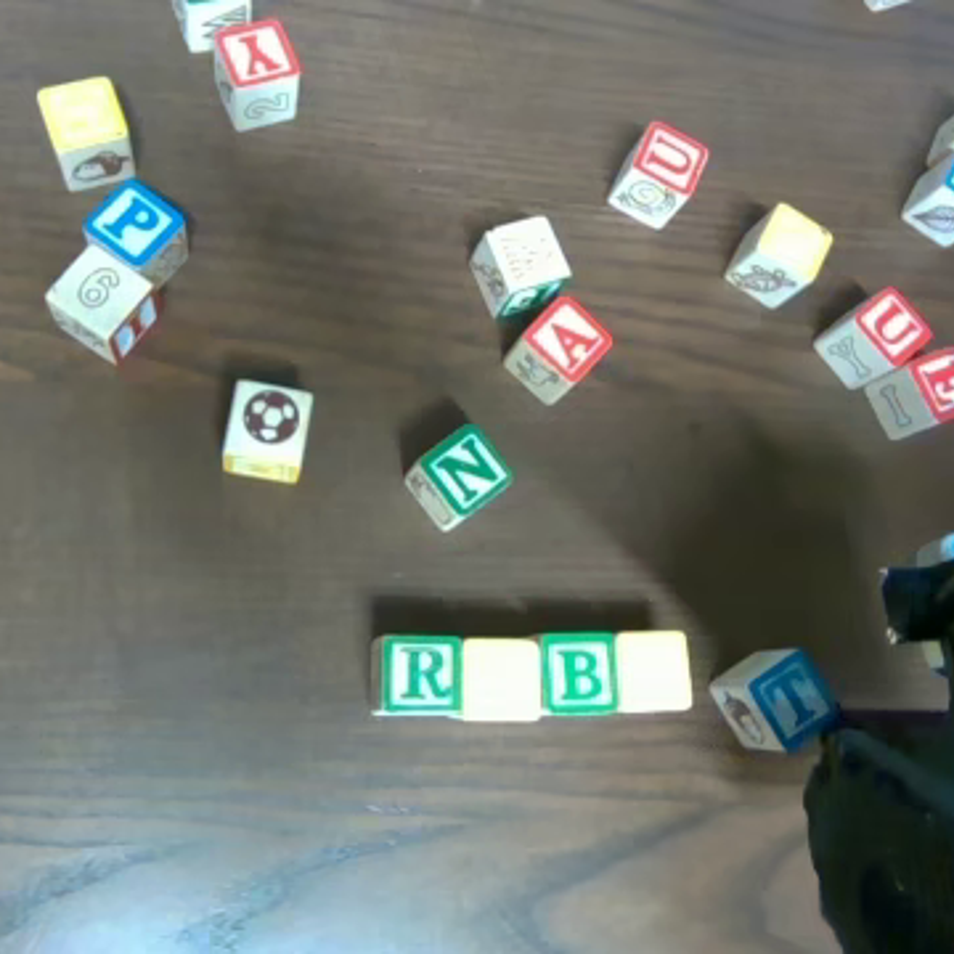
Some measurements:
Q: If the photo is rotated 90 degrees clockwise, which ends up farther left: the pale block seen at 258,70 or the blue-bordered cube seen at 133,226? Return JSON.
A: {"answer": "the blue-bordered cube"}
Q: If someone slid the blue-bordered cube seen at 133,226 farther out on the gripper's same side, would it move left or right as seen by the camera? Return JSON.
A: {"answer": "left"}
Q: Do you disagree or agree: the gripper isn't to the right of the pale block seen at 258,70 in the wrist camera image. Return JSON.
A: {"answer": "disagree"}
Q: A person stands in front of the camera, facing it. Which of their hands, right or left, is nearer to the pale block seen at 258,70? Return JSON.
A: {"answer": "right"}
